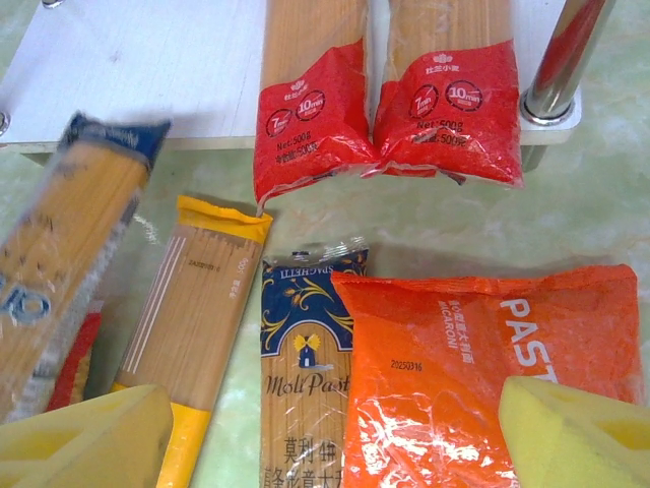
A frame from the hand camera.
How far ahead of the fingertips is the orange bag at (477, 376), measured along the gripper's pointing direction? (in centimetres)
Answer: 8.7 cm
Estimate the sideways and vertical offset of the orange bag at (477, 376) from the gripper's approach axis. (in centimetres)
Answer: 7.6 cm to the right, then 7.5 cm down
